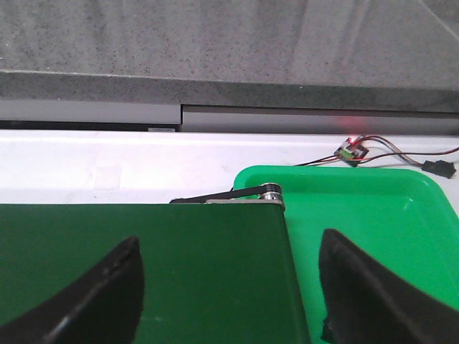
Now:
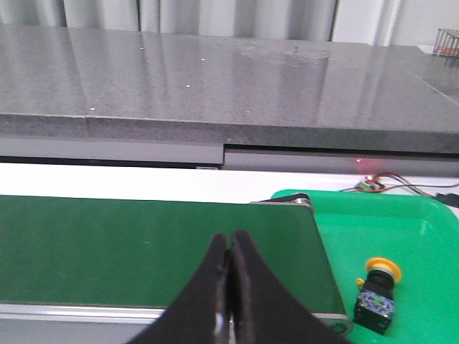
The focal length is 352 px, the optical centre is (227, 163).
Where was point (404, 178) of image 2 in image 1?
[392, 142]
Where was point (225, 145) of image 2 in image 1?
[182, 105]
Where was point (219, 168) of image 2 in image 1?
[177, 129]
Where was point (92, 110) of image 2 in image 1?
[1, 59]
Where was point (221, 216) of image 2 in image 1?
[169, 226]
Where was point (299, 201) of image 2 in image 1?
[268, 195]
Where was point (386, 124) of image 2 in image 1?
[380, 77]
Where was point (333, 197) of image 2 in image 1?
[307, 175]
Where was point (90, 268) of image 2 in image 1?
out of view
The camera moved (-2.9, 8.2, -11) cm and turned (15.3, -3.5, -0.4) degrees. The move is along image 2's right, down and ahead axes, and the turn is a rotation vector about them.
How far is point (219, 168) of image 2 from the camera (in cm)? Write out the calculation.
Match in image 1: (177, 129)
Lens distortion: small
Without the rotation = (177, 129) rotated by (-15.3, 3.5, 0.4) degrees = (198, 223)
Shift in y = 223 - 168 = 55 px
Pixels from centre = 223 - 163 = 60 px
Depth = (focal length × move down - pixels from centre × move ahead) / shift = (352 × 8.2 - 60 × (-11)) / 55 = (2886.4 - (-660)) / 55 = 3546.4 / 55 = 64.5 cm
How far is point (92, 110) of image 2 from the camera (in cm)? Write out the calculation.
Match in image 1: (1, 59)
Lens distortion: small
Without the rotation = (1, 59) rotated by (-15.3, 3.5, 0.4) degrees = (39, 156)
Shift in x = 39 - 92 = -53 px
Pixels from centre = 39 - 227 = -188 px
Depth = (focal length × move right - pixels from centre × move ahead) / shift = (352 × (-2.9) - (-188) × (-11)) / (-53) = (-1020.8 - 2068) / (-53) = -3088.8 / (-53) = 58.3 cm
